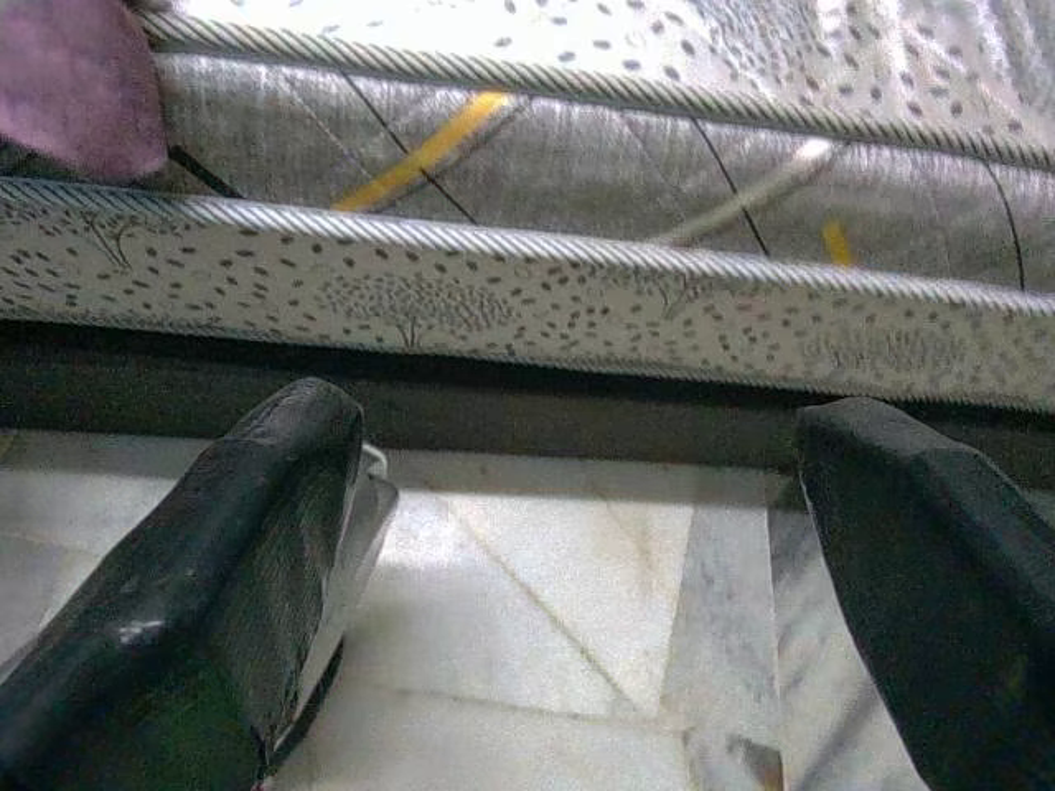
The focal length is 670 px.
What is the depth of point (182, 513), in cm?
6.2
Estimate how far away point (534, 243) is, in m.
0.32
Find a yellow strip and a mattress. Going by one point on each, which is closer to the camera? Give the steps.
Yellow strip: pixel (482, 107), depth ≈ 27.3 cm
Mattress: pixel (770, 193), depth ≈ 30.3 cm
Depths: 27.3 < 30.3
Closer: yellow strip
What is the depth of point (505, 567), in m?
0.61
